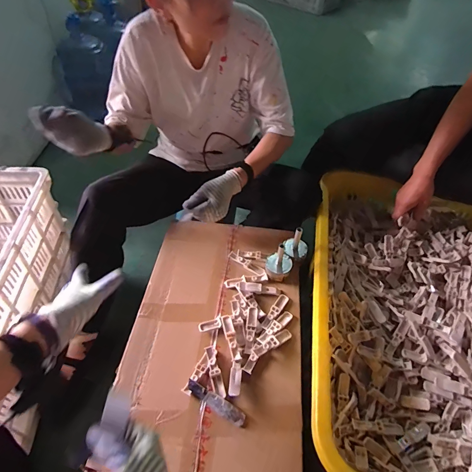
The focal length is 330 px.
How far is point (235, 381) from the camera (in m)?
0.65
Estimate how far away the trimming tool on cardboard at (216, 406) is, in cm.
63.7
